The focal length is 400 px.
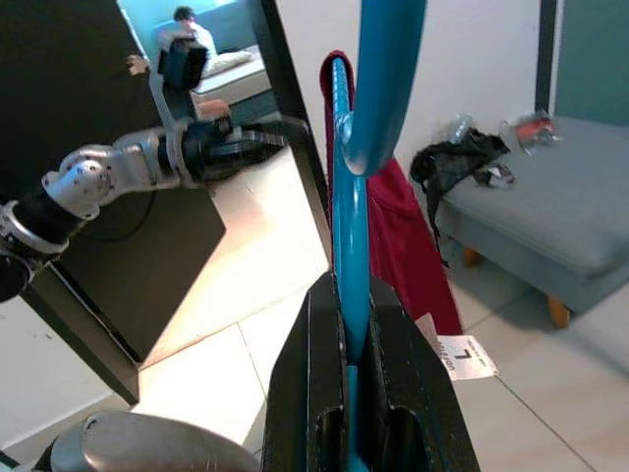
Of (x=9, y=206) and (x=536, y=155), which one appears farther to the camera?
(x=536, y=155)

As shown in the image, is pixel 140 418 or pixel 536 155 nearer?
pixel 140 418

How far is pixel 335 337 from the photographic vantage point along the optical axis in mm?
74

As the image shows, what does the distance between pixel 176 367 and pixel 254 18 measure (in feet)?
3.568

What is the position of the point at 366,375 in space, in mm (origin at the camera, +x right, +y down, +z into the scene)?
(10, 27, 73)

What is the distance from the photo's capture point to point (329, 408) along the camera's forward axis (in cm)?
6.2

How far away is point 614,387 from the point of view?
906 millimetres

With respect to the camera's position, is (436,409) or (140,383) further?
(140,383)

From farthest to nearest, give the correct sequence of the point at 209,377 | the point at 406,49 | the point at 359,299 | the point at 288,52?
1. the point at 209,377
2. the point at 288,52
3. the point at 359,299
4. the point at 406,49

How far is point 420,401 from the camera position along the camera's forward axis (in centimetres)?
6.4

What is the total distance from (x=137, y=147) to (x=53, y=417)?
4.000ft

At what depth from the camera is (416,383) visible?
0.066 m

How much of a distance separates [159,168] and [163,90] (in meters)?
0.073

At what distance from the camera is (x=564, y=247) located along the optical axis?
0.851 m

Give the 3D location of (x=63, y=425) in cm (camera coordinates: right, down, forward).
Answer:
(-78.0, 61.5, 121.5)

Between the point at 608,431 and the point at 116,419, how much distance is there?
988mm

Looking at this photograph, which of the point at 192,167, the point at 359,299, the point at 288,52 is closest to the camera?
the point at 359,299

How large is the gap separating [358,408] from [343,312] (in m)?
0.018

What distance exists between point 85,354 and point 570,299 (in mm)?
1302

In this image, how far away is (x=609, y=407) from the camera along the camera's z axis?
881 millimetres

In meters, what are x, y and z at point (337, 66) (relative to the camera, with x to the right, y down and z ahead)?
(0.008, -0.057, 0.139)

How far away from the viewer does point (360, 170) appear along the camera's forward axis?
6.9 cm

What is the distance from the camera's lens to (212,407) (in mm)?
1159
